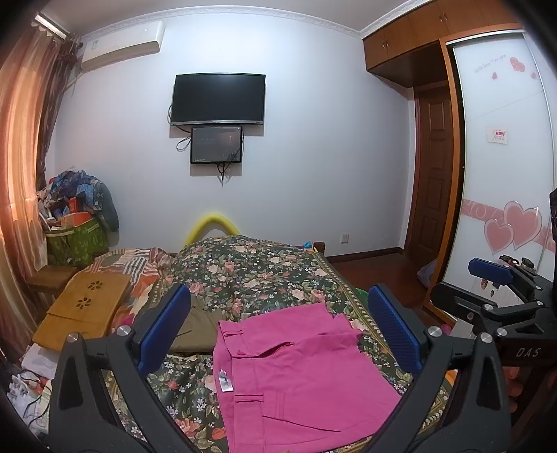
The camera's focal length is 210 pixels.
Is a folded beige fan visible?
Nope

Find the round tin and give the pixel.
I'd need a view that shows the round tin, and this one doesn't.

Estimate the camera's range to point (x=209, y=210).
About 1.68 m

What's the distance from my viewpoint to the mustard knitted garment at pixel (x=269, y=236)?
I don't see any mustard knitted garment in this image.

